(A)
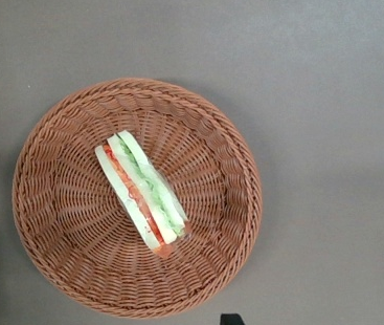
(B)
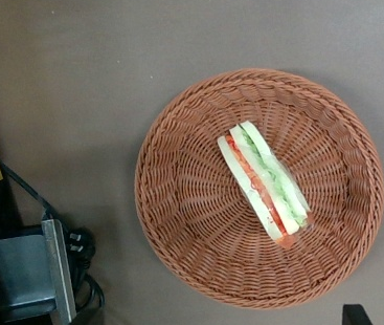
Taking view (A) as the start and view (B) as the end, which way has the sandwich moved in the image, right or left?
right

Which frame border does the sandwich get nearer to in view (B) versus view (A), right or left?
right

